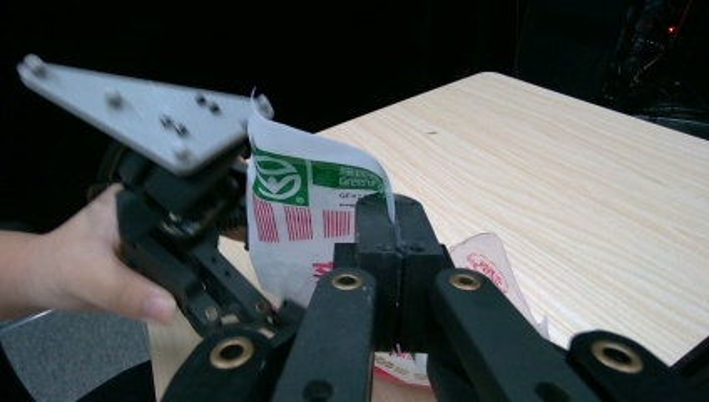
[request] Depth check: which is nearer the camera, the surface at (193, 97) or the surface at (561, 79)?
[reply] the surface at (193, 97)
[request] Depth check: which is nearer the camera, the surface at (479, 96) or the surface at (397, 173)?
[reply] the surface at (397, 173)
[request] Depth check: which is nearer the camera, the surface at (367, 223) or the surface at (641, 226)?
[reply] the surface at (367, 223)
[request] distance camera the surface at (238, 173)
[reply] 8.0 in
